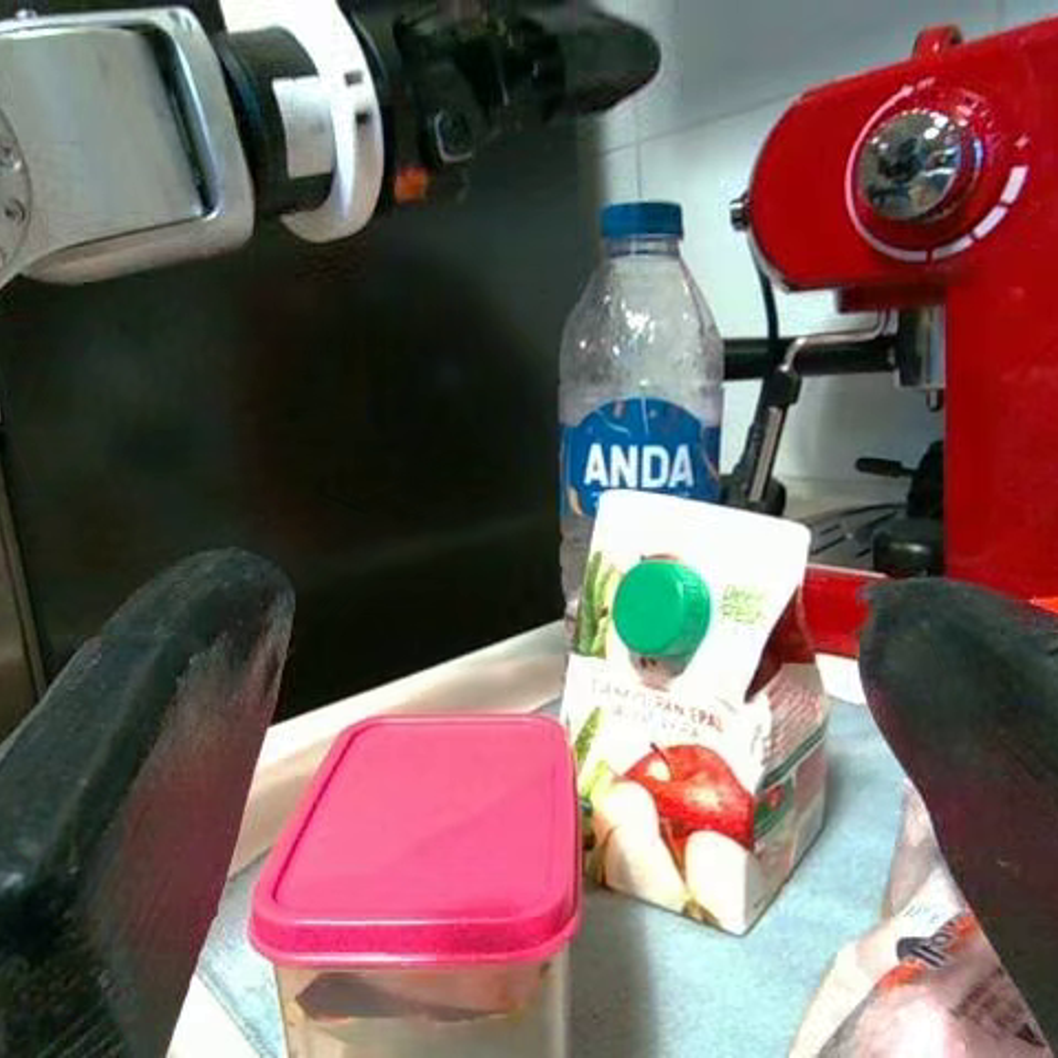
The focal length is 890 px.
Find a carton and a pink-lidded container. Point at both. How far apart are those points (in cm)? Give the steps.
Carton: at (684, 739), depth ≈ 25.7 cm
Pink-lidded container: at (422, 849), depth ≈ 19.2 cm
Difference in the image plane ≈ 7.0 cm
Depth difference = 25.7 - 19.2 = 6.5 cm
Straight-line distance = sqrt(difference in the image plane^2 + depth difference^2) = sqrt(7.0^2 + 6.5^2) = 9.6 cm
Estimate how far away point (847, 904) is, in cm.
25.0
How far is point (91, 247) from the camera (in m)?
0.207
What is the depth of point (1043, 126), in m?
0.343
